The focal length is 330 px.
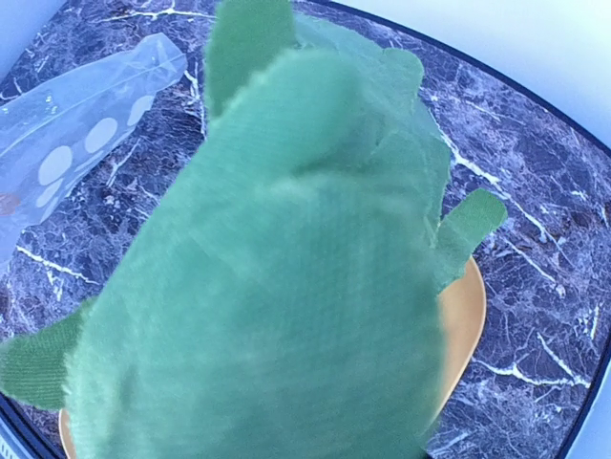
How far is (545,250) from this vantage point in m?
0.286

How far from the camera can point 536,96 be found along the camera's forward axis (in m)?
0.329

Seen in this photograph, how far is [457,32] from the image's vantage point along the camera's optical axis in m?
0.336

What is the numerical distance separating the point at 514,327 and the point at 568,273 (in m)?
0.098

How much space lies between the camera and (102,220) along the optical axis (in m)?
0.339

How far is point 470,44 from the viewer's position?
0.342 metres

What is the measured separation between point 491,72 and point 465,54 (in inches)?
1.60

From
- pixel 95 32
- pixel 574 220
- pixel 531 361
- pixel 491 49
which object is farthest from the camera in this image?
pixel 95 32

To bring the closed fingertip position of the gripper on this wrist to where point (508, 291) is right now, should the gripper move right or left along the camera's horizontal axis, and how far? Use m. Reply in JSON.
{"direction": "right", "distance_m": 0.215}

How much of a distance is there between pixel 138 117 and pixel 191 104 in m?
0.075

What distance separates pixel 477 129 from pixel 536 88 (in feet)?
0.439

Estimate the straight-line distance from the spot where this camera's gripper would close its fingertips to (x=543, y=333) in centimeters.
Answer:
32.0

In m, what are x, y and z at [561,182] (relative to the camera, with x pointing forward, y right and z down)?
(0.299, 0.317, -0.057)

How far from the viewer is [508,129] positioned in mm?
319

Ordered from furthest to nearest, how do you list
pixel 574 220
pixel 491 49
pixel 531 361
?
1. pixel 491 49
2. pixel 574 220
3. pixel 531 361

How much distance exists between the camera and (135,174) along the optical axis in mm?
347

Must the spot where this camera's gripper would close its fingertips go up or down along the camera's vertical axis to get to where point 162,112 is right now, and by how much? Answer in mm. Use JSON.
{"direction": "up", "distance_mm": 197}

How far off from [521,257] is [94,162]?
20.20 inches

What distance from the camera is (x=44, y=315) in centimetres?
32.0

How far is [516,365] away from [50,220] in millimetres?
579

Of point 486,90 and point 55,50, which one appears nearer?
point 486,90

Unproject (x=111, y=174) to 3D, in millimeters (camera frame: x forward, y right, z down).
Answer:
(351, -226, -68)

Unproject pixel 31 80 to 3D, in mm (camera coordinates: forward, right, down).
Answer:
(421, -491, -275)

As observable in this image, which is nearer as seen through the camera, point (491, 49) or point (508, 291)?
point (508, 291)

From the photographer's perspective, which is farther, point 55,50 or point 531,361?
point 55,50

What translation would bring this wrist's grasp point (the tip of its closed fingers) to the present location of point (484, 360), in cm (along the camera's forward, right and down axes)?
(17.7, 18.6, 7.7)

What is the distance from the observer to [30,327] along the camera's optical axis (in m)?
0.318
